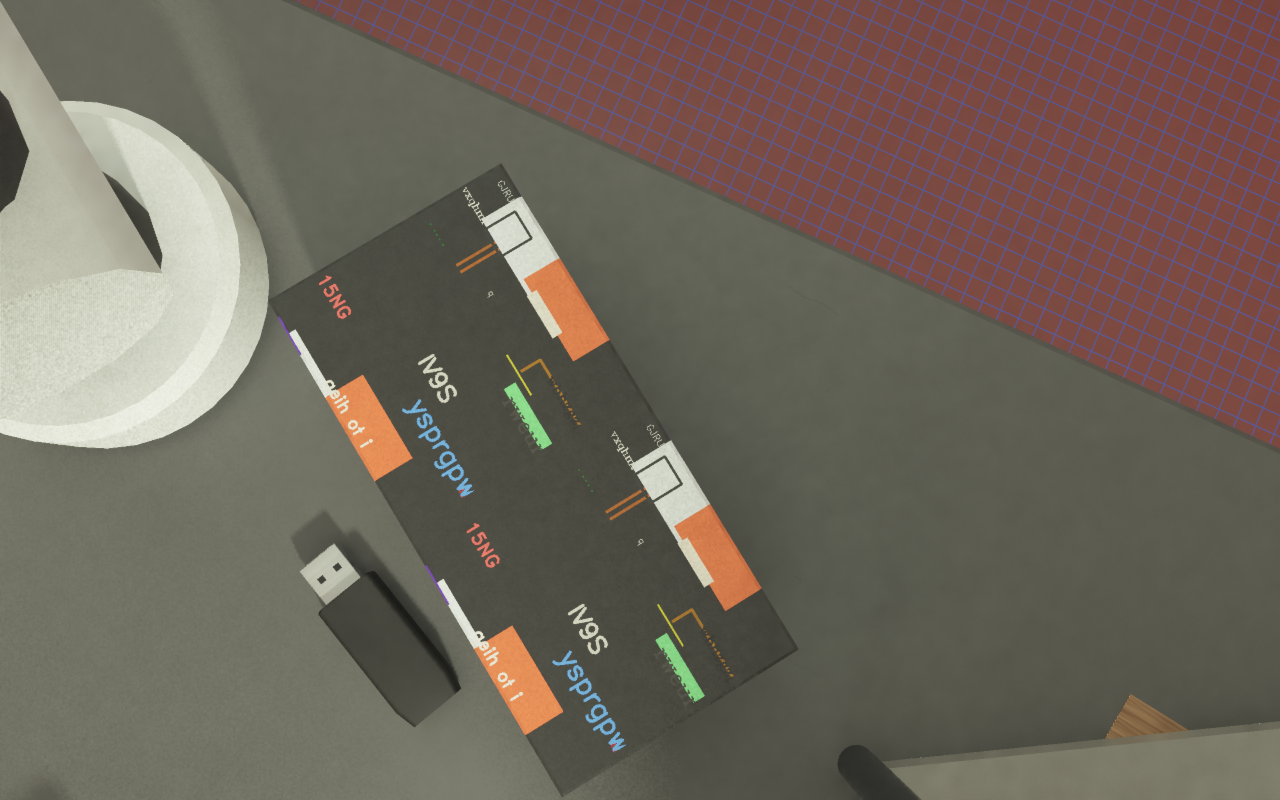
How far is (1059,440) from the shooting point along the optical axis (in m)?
0.357

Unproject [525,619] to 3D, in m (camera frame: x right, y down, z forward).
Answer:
(-0.024, 0.047, 0.272)

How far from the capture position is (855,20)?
122.1cm

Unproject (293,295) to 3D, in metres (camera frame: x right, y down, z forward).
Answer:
(-0.075, -0.023, 0.278)

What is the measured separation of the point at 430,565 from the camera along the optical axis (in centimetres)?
27.3

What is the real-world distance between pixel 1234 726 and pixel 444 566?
225 millimetres

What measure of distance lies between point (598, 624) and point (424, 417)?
0.058m

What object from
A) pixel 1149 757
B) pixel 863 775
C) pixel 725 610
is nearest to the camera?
pixel 725 610

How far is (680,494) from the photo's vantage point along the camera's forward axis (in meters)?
0.275

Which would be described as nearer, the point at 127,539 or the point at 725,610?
the point at 725,610

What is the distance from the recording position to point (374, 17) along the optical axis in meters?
1.214

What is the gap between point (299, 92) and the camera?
363 millimetres

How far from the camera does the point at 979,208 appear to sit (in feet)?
3.959

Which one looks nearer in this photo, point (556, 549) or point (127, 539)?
point (556, 549)

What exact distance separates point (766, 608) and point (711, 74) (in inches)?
39.60

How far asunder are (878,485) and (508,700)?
133mm

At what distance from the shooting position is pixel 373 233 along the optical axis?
0.359m

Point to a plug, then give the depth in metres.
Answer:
(381, 636), 0.341 metres
